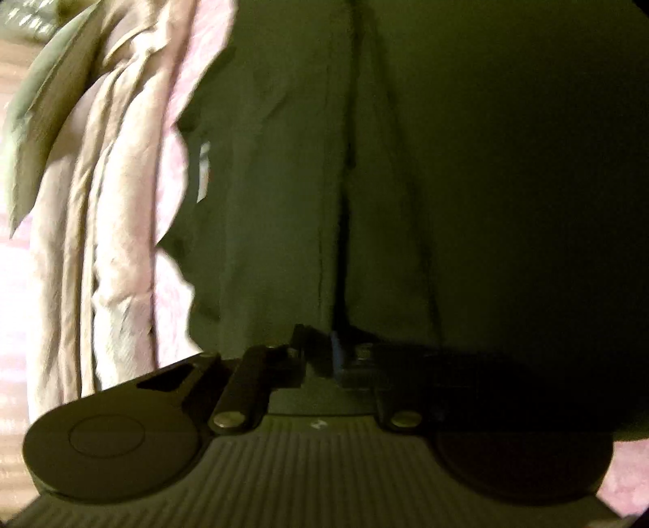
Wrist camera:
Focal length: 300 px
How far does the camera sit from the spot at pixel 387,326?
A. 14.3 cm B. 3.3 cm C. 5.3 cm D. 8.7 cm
A. 14.3 cm
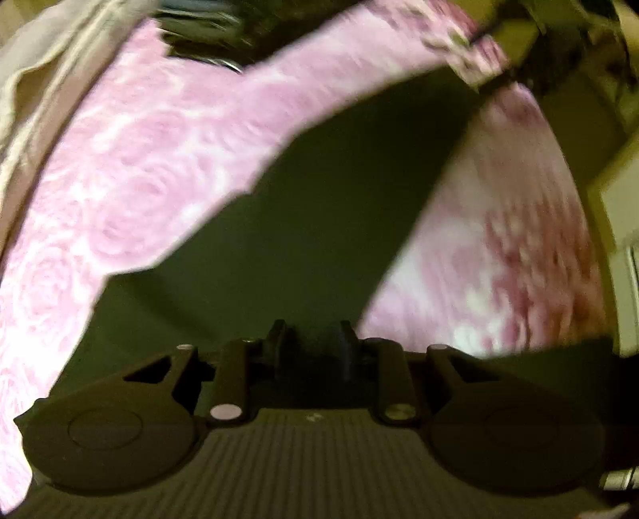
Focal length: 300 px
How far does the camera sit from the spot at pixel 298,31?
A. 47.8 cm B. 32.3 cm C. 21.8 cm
B. 32.3 cm
